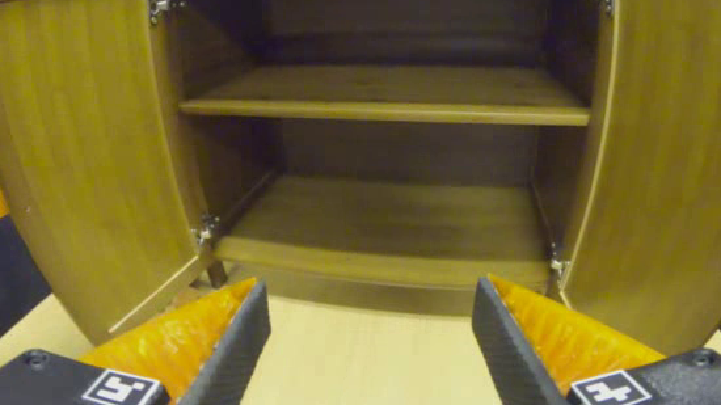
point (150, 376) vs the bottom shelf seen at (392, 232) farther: the bottom shelf seen at (392, 232)
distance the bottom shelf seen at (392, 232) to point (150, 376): 633 mm
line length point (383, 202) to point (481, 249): 233 mm
